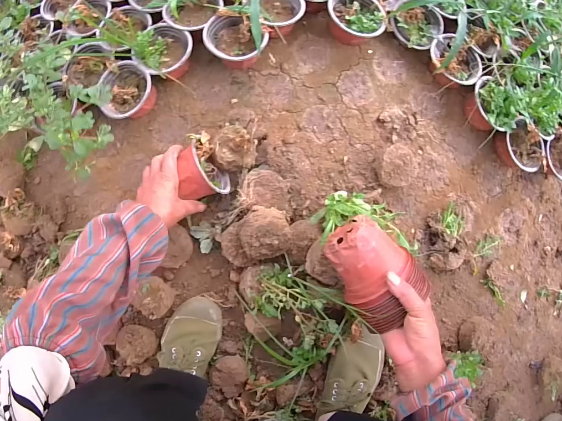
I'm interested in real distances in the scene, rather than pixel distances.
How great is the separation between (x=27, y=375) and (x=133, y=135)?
0.456 m

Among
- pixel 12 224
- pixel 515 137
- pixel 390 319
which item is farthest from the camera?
pixel 515 137

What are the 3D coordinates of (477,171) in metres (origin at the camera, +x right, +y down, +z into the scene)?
(0.377, -0.084, 0.565)

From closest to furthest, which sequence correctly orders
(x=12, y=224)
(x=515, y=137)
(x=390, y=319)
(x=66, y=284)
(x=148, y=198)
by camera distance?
(x=66, y=284) → (x=390, y=319) → (x=148, y=198) → (x=12, y=224) → (x=515, y=137)

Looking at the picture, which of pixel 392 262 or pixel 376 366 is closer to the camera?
pixel 392 262

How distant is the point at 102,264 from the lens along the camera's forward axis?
335 millimetres

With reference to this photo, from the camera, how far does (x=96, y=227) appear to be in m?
0.381

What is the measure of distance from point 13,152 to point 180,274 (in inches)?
17.66

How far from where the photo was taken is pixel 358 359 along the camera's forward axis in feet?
1.610

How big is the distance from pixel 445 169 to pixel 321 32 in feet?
1.065

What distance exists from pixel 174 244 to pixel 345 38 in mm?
471

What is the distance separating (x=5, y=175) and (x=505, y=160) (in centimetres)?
95.4

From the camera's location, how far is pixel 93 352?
275 millimetres

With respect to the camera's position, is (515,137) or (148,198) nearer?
(148,198)

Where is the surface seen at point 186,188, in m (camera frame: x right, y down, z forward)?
(-0.136, -0.034, 0.480)

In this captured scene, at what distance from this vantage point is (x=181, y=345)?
19.39 inches

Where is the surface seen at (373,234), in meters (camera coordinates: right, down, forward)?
(0.107, 0.025, 0.381)

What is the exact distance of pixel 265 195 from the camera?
0.505 m

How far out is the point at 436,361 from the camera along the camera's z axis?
32.4 centimetres

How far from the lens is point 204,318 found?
20.35 inches

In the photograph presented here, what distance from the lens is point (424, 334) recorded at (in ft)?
1.088

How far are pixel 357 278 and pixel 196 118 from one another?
37.1 cm

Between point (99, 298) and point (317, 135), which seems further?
point (317, 135)
